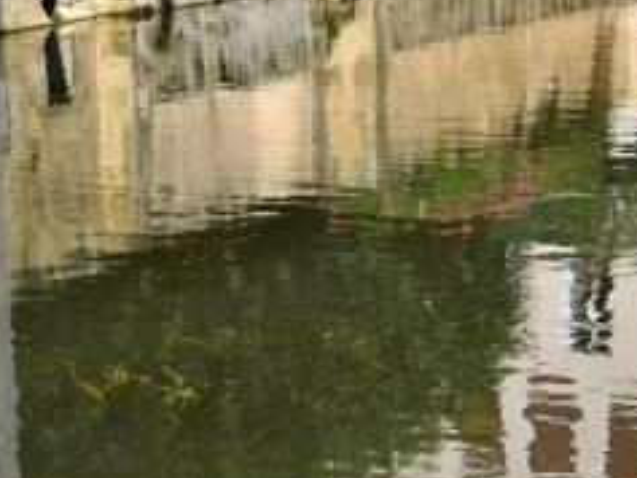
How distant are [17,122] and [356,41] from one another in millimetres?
5517

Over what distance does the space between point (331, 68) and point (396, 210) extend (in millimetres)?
6077

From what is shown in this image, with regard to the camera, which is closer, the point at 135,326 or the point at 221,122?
the point at 135,326

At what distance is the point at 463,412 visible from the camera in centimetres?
1052

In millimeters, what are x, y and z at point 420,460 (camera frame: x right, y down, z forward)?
(385, 834, 9848)

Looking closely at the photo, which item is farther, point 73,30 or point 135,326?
point 73,30

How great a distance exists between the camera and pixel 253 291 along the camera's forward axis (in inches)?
499

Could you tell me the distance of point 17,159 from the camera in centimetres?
1626

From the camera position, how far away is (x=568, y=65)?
69.6 ft

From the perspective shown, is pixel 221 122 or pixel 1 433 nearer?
pixel 1 433

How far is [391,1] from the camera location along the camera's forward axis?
26.0 m

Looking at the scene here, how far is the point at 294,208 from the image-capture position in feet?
48.3

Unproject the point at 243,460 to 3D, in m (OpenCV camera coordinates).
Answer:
(-0.28, 0.83, 9.89)

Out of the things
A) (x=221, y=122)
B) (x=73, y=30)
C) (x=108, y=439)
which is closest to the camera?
(x=108, y=439)

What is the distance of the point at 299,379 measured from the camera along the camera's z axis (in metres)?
11.1

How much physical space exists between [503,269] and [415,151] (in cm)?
364

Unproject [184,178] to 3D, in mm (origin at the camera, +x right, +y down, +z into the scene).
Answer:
(-801, -362, 15665)

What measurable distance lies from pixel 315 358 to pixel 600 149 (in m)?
5.80

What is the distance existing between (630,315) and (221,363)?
6.55ft

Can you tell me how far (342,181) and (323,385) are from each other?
15.5 feet

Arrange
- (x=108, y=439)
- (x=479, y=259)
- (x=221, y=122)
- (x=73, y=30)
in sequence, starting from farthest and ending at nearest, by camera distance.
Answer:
(x=73, y=30) > (x=221, y=122) > (x=479, y=259) > (x=108, y=439)

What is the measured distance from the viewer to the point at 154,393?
35.7 ft

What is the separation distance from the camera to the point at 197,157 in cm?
1640
